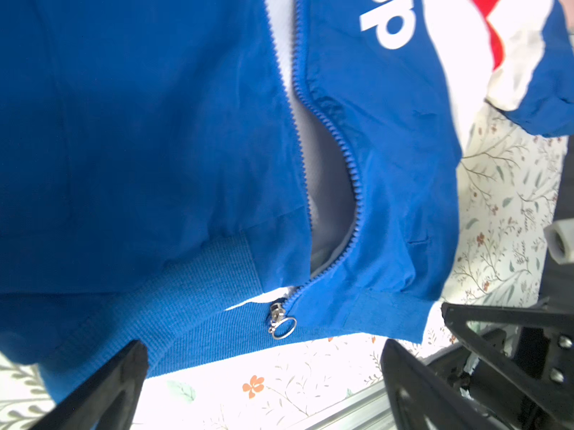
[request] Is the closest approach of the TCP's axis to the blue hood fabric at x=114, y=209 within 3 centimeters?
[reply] no
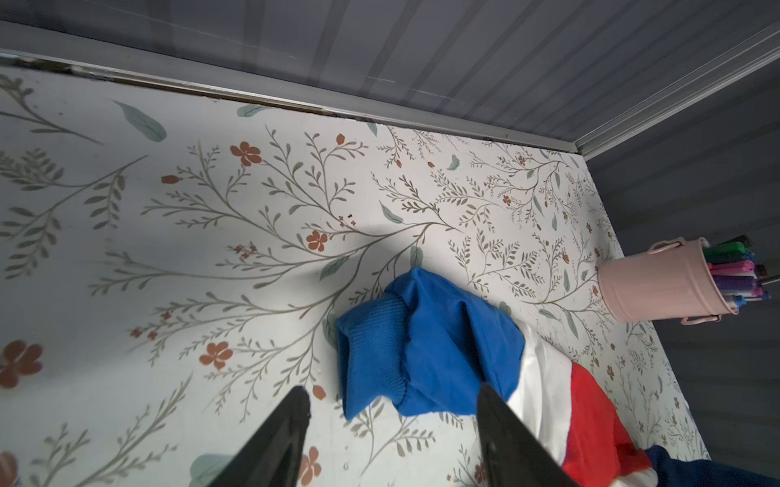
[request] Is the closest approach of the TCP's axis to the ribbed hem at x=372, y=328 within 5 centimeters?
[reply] yes
